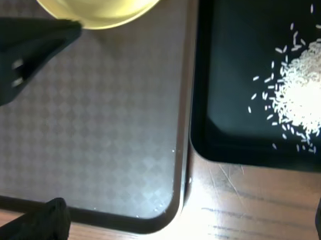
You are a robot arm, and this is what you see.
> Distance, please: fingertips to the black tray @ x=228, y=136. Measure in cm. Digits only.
17.4
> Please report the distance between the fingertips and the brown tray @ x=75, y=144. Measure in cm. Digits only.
23.8
